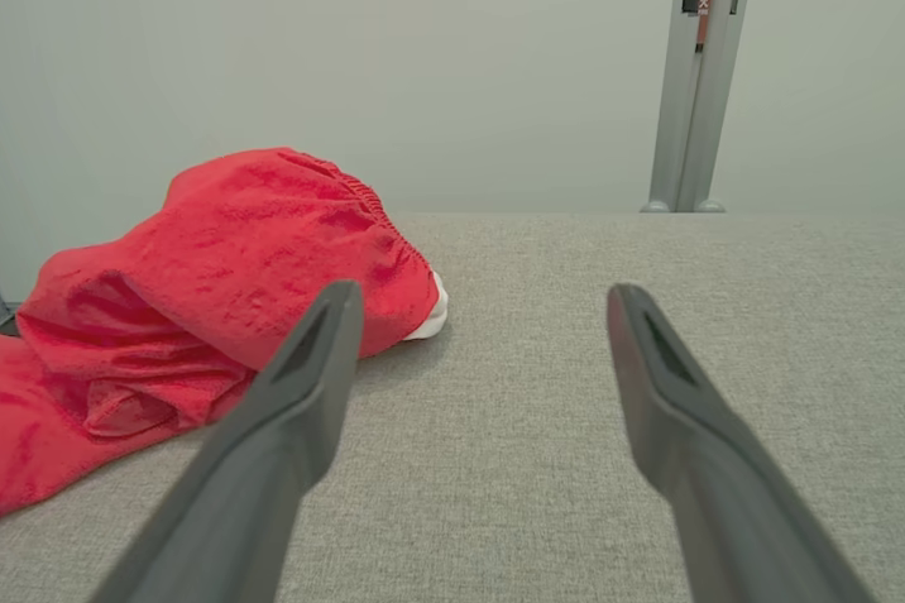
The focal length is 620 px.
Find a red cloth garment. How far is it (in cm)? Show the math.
Location: (158, 312)
Opposite edges: (68, 250), (151, 444)
Apparent size = √((151 − 68)² + (444 − 250)²) = 211 px
True size ≈ 9.5 cm
Distance = focal length × true size ÷ apparent size = 620 × 9.5 ÷ 211 = 27.9 cm
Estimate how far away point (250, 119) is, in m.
0.764
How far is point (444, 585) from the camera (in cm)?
22.4
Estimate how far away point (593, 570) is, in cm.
22.6
